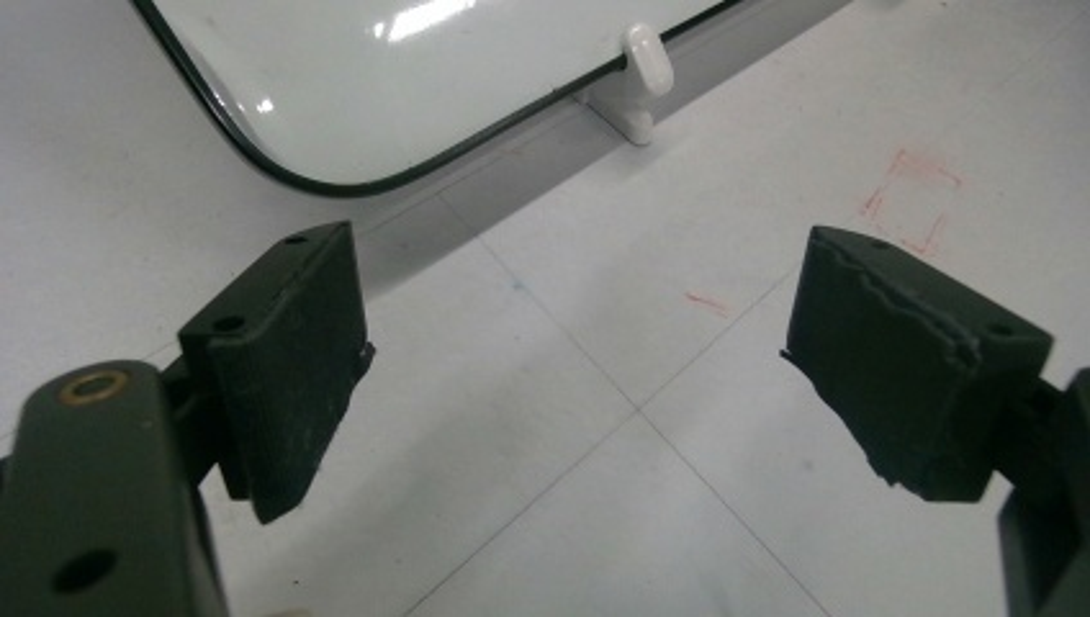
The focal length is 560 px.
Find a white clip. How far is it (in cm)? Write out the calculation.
Position in the image: (618, 96)
Opposite edges: (614, 124), (662, 48)
Apparent size = sqrt((662 - 614)**2 + (124 - 48)**2) = 90 px
True size ~ 3.1 cm
Depth = focal length * true size / apparent size = 560 * 3.1 / 90 = 19.3 cm
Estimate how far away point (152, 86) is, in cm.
18.9
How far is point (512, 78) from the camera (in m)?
0.156
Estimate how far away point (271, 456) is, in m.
0.072
